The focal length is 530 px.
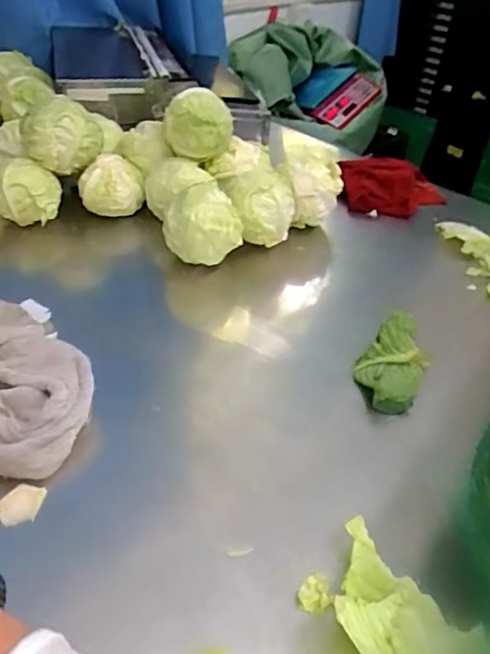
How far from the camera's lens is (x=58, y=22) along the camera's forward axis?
1344 mm

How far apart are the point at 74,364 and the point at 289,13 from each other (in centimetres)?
194.0

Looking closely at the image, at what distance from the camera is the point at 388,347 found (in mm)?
660

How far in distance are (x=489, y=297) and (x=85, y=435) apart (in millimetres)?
614

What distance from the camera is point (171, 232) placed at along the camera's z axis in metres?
0.773

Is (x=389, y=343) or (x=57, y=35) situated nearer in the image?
(x=389, y=343)

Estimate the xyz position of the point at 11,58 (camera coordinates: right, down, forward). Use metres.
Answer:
(-0.546, -0.626, 1.245)

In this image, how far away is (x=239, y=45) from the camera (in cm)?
169.9

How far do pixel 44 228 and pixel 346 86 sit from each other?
54.58 inches

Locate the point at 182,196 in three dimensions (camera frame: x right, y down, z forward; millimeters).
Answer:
(-90, -188, 766)

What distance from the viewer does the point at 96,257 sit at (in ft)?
2.851

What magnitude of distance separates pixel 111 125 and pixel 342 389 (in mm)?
698

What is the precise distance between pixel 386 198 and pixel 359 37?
154.7 cm

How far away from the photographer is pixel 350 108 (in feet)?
6.036

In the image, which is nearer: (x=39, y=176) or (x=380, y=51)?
(x=39, y=176)

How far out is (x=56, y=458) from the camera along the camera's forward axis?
51.8cm

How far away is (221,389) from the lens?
0.654 metres

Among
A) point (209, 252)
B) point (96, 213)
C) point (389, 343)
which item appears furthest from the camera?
point (96, 213)

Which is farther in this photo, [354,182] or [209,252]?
[354,182]

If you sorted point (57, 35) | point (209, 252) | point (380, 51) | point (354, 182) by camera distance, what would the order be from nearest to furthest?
point (209, 252) → point (354, 182) → point (57, 35) → point (380, 51)

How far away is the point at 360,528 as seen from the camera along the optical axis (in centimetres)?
46.9

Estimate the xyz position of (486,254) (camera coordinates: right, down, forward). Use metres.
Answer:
(0.391, -0.117, 0.865)

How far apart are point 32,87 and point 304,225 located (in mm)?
582
